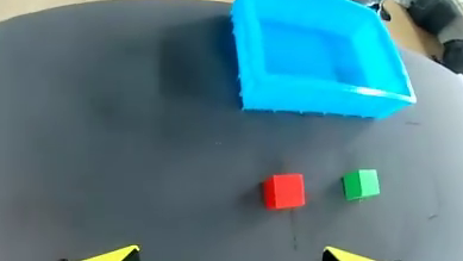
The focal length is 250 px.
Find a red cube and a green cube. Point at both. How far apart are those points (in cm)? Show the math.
Red cube: pixel (283, 188), depth ≈ 22.8 cm
Green cube: pixel (360, 184), depth ≈ 24.9 cm
Gap in the image plane ≈ 9.3 cm
Depth gap = 24.9 - 22.8 = 2.1 cm
Straight-line distance = √(gap in the image plane² + depth gap²) = √(9.3² + 2.1²) = 9.5 cm
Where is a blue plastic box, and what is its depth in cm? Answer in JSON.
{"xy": [318, 51], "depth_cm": 32.1}
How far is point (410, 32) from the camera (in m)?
1.740
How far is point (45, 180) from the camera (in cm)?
20.2
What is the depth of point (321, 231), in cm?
25.2
